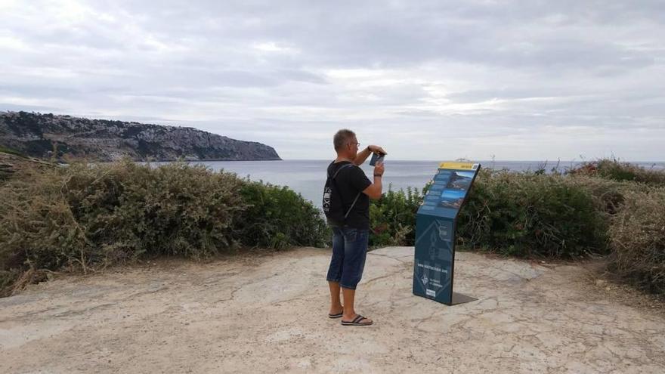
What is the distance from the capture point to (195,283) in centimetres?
627

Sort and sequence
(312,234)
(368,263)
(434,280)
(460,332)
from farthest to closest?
1. (312,234)
2. (368,263)
3. (434,280)
4. (460,332)

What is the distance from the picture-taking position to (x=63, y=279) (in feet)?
20.9

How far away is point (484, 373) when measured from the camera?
3.57 meters

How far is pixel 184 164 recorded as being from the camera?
8250 mm

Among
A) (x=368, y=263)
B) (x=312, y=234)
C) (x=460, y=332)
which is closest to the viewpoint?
(x=460, y=332)

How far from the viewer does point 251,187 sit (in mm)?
8281

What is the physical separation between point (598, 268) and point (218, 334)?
532 cm

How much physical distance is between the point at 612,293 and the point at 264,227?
5120 mm

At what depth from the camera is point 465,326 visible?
4.55 m

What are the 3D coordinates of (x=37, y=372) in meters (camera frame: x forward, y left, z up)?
(3.64, 2.25, -1.41)

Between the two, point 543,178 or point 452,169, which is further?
point 543,178

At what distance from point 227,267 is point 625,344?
511 centimetres

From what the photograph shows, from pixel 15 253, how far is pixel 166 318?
364 cm

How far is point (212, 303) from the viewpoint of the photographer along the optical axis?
213 inches

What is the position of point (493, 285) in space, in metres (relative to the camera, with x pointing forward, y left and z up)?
(5.91, -1.99, -1.22)

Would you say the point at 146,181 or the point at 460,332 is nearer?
the point at 460,332

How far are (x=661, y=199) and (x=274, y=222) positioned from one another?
5.64m

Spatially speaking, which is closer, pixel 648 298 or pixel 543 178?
pixel 648 298

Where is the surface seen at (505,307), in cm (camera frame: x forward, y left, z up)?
(507, -183, -127)

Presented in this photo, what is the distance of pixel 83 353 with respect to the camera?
4.00 m

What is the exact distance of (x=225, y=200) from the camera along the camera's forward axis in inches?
311

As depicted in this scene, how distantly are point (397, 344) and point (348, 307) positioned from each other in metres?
0.66
